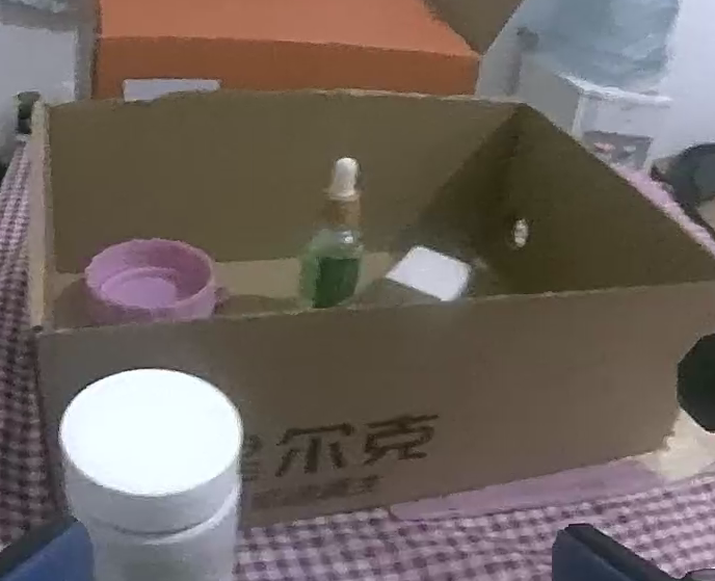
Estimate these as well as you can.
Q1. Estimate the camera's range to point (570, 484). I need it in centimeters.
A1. It's 36.7 cm away.

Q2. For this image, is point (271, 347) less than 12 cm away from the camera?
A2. no

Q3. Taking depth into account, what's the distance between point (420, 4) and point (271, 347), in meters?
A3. ~0.776 m

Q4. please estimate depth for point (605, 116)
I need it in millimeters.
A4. Somewhere near 1556 mm.

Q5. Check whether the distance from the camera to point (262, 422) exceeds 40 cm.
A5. no

